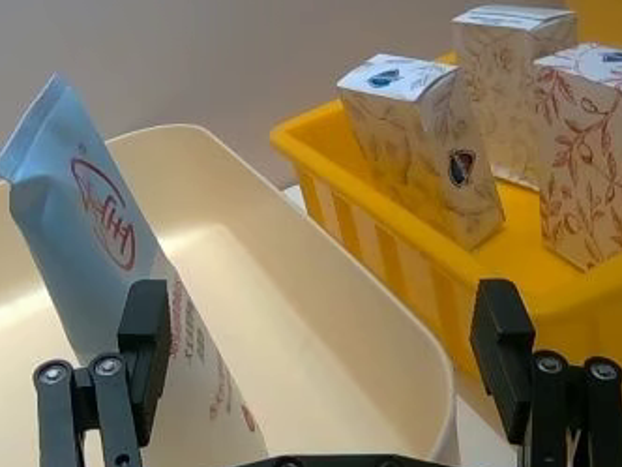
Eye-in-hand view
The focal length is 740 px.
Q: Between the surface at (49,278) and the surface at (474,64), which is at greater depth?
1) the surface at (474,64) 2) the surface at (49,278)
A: 1)
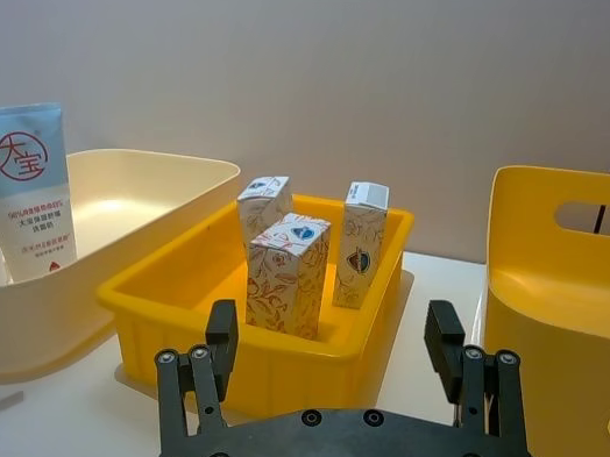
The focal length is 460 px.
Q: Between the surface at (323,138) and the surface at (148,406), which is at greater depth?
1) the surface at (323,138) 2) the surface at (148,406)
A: 1)
